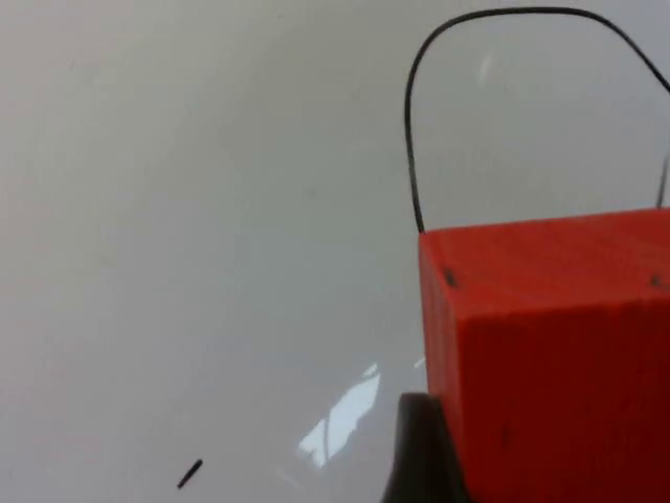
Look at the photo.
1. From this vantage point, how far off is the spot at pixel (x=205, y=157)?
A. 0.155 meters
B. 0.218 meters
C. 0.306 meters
B
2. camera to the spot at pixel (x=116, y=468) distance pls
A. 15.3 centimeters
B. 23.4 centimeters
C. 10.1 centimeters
B
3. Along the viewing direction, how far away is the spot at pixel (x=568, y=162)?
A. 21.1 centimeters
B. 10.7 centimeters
A
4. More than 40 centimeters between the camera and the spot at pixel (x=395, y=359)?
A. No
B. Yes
A
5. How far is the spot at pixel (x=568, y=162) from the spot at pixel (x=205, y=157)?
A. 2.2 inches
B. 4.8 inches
B
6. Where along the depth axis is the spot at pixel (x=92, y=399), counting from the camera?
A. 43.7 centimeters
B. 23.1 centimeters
B
